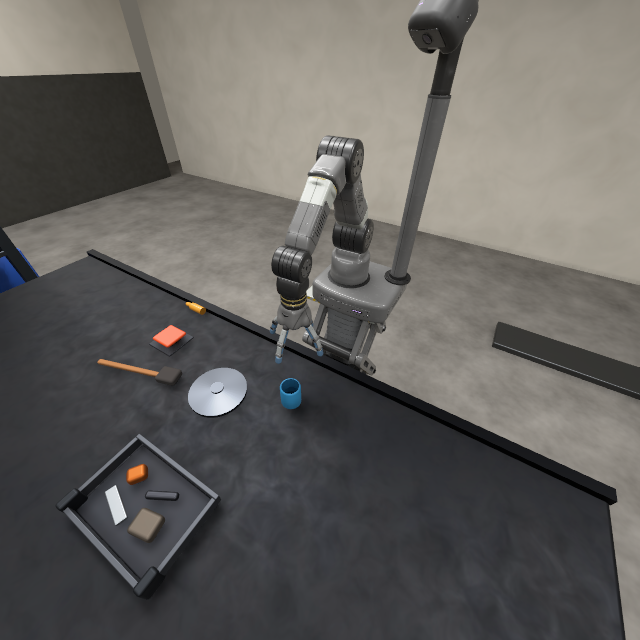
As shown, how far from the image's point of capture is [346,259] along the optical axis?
37.00 inches

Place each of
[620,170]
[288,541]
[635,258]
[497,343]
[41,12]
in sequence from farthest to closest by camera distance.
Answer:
[41,12]
[635,258]
[620,170]
[497,343]
[288,541]

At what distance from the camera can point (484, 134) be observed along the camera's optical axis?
9.127ft

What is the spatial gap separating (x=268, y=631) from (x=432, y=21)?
1124 millimetres

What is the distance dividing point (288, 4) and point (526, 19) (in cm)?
221.1

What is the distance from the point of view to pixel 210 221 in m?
3.707

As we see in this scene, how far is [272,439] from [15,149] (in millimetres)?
4742

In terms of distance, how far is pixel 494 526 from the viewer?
2.012 feet

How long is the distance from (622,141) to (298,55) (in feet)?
10.251

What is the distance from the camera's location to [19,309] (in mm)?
1089

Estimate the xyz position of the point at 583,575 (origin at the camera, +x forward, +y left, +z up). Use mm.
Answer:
(558, -496, -481)

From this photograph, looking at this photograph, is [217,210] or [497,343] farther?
[217,210]

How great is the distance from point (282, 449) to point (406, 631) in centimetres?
38.8

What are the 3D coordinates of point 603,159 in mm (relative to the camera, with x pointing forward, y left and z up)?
(2479, -2372, 1343)

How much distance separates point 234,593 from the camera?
0.530 meters

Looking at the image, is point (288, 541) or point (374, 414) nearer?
point (288, 541)

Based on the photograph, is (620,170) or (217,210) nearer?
(620,170)

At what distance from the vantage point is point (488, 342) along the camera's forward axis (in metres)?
2.226

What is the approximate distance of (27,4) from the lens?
304.3 cm

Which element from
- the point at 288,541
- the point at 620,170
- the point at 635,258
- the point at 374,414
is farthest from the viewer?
the point at 635,258

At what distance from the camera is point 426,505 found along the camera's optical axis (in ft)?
2.098

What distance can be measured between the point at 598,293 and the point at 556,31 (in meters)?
2.133

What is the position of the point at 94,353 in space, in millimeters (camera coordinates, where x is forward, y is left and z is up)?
(939, 715, -106)
